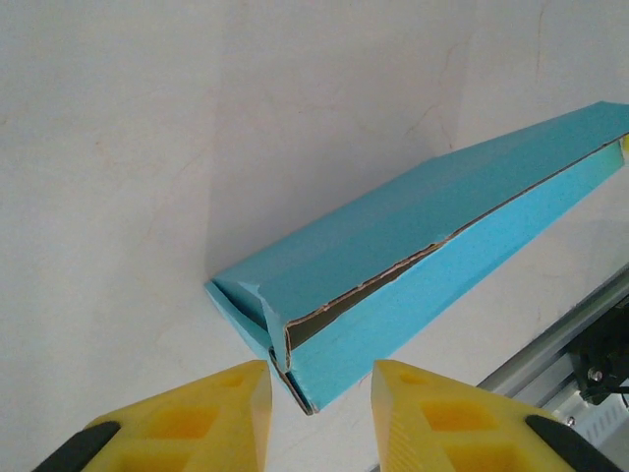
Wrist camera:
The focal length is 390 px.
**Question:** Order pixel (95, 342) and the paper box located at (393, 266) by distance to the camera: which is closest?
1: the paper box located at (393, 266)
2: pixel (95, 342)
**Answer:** 1

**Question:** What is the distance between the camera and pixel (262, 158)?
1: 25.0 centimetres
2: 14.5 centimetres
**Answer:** 1

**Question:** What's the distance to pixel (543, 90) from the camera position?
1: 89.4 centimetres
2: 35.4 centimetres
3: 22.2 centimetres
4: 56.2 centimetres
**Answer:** 2

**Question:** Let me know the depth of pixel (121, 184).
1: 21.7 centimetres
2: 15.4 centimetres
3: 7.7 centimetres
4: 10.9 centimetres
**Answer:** 1

